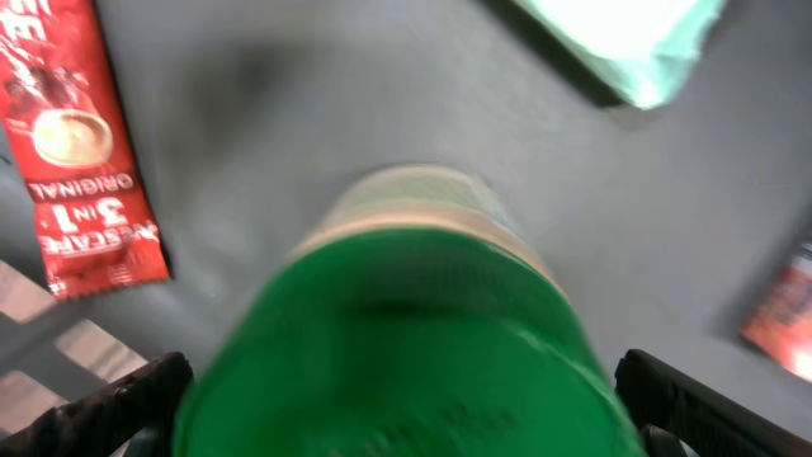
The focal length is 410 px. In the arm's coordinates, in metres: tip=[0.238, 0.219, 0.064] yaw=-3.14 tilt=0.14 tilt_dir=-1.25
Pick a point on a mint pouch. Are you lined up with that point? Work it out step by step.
Mint pouch: at (636, 38)
Going straight down, the gripper lands at: (411, 284)
Offset right in the picture ≈ 0.050 m
Offset up in the picture ≈ 0.074 m
Picture right, in the arm's axes = (cos(yaw), sin(yaw)) = (cos(-3.14), sin(-3.14)) = (-1.000, -0.002)
Picture up, in the arm's axes = (-sin(yaw), cos(yaw)) = (0.002, -1.000)
Move = offset right × picture right + offset up × picture up = 0.050 × (-1.000, -0.002) + 0.074 × (0.002, -1.000) = (-0.050, -0.074) m
New position = tip + move = (0.238, 0.219) + (-0.050, -0.074) = (0.188, 0.145) m
Length of the move = √((-0.050)² + (-0.074)²) = 0.089 m
Lined up (within 0.02 m)? 0.089 ≥ 0.02, so no
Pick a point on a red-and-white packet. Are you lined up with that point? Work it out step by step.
Red-and-white packet: at (60, 109)
Going straight down, the gripper lands at: (411, 284)
Offset right in the picture ≈ -0.099 m
Offset up in the picture ≈ 0.057 m
Picture right, in the arm's axes = (cos(yaw), sin(yaw)) = (cos(-3.14), sin(-3.14)) = (-1.000, -0.002)
Picture up, in the arm's axes = (-sin(yaw), cos(yaw)) = (0.002, -1.000)
Move = offset right × picture right + offset up × picture up = -0.099 × (-1.000, -0.002) + 0.057 × (0.002, -1.000) = (0.099, -0.057) m
New position = tip + move = (0.238, 0.219) + (0.099, -0.057) = (0.337, 0.162) m
Length of the move = √(0.099² + (-0.057)²) = 0.114 m
Lined up (within 0.02 m)? 0.114 ≥ 0.02, so no
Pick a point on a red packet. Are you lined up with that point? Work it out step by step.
Red packet: at (777, 329)
Going straight down, the gripper lands at: (411, 284)
Offset right in the picture ≈ 0.109 m
Offset up in the picture ≈ -0.003 m
Picture right, in the arm's axes = (cos(yaw), sin(yaw)) = (cos(-3.14), sin(-3.14)) = (-1.000, -0.002)
Picture up, in the arm's axes = (-sin(yaw), cos(yaw)) = (0.002, -1.000)
Move = offset right × picture right + offset up × picture up = 0.109 × (-1.000, -0.002) + (-0.003) × (0.002, -1.000) = (-0.109, 0.003) m
New position = tip + move = (0.238, 0.219) + (-0.109, 0.003) = (0.129, 0.222) m
Length of the move = √((-0.109)² + 0.003²) = 0.109 m
Lined up (within 0.02 m)? 0.109 ≥ 0.02, so no
